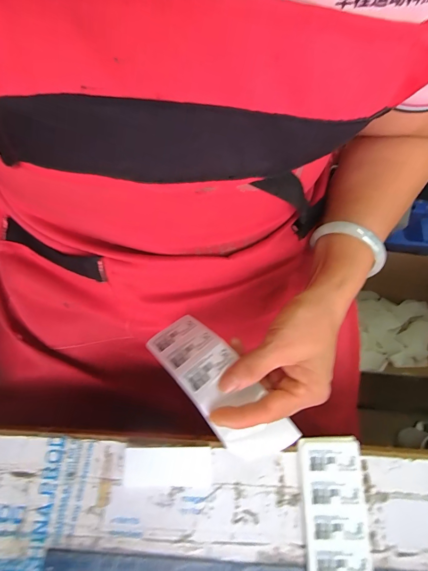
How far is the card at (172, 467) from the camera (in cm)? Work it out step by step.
Opposite edges: (124, 467), (211, 467)
Physical size ≈ 8.0 cm
Size in pixels = 211 − 124 = 87 px
Focal length ≈ 300 px
Depth = focal length × physical size / size in pixels = 300 × 8.0 / 87 = 27.6 cm
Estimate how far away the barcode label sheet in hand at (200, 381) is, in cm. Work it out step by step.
Opposite edges: (171, 323), (276, 453)
Physical size ≈ 14.1 cm
Size in pixels = √((276 − 171)² + (453 − 323)²) = 167 px
Depth = focal length × physical size / size in pixels = 300 × 14.1 / 167 = 25.3 cm
